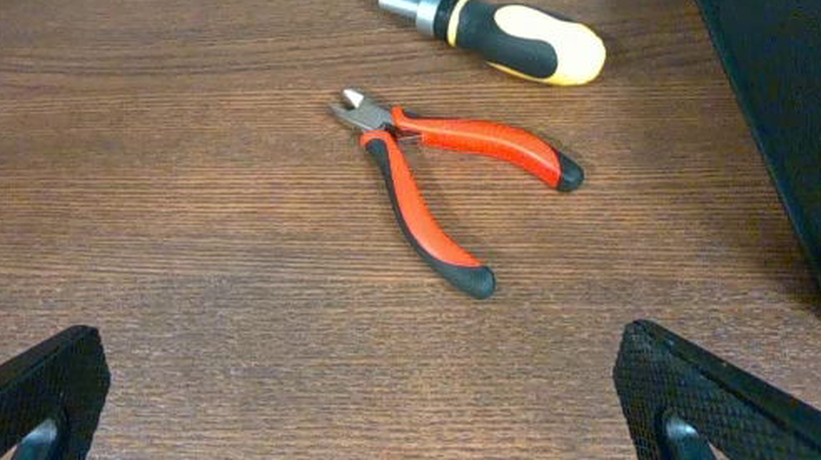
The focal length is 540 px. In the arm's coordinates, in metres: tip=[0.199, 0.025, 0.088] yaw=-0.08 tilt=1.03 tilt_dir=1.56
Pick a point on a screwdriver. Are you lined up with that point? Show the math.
Screwdriver: pixel (536, 45)
Going straight down, the gripper lands at: (397, 425)
Offset right in the image ≈ 0.064 m
Offset up in the image ≈ 0.140 m
Image right, in the arm's axes = (cos(yaw), sin(yaw)) = (cos(-0.08), sin(-0.08)) = (0.997, -0.080)
Image up, in the arm's axes = (-sin(yaw), cos(yaw)) = (0.080, 0.997)
Move = offset right · image right + offset up · image up = 0.064 · (0.997, -0.080) + 0.140 · (0.080, 0.997) = (0.075, 0.134) m
Goal = tip + move = (0.199, 0.025) + (0.075, 0.134) = (0.274, 0.159) m
Length of the move = √(0.075² + 0.134²) = 0.154 m
Lined up (within 0.02 m)? 0.154 ≥ 0.02, so no
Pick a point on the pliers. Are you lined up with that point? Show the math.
Pliers: pixel (494, 140)
Going straight down, the gripper lands at: (397, 425)
Offset right in the image ≈ 0.044 m
Offset up in the image ≈ 0.104 m
Image right, in the arm's axes = (cos(yaw), sin(yaw)) = (cos(-0.08), sin(-0.08)) = (0.997, -0.080)
Image up, in the arm's axes = (-sin(yaw), cos(yaw)) = (0.080, 0.997)
Move = offset right · image right + offset up · image up = 0.044 · (0.997, -0.080) + 0.104 · (0.080, 0.997) = (0.052, 0.100) m
Goal = tip + move = (0.199, 0.025) + (0.052, 0.100) = (0.251, 0.125) m
Length of the move = √(0.052² + 0.100²) = 0.113 m
Lined up (within 0.02 m)? 0.113 ≥ 0.02, so no
